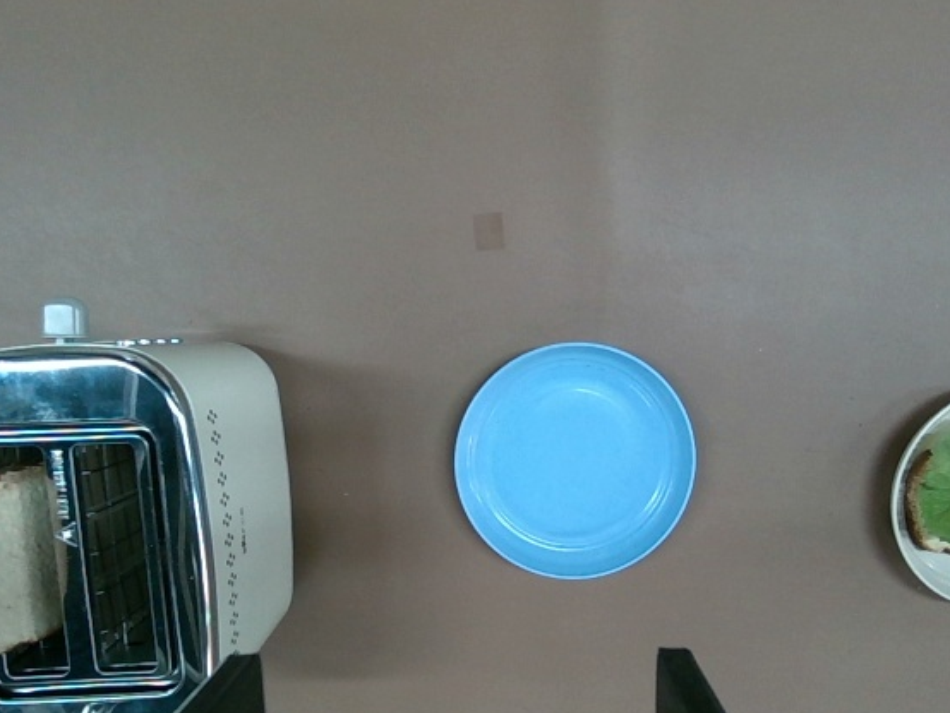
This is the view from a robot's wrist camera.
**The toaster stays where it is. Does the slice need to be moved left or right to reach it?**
Right.

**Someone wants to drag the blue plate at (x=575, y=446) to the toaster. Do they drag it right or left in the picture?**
Left.

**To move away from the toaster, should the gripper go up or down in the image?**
Down.

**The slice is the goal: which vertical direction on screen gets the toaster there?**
Down.

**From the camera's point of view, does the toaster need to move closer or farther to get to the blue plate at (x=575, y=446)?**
Farther.

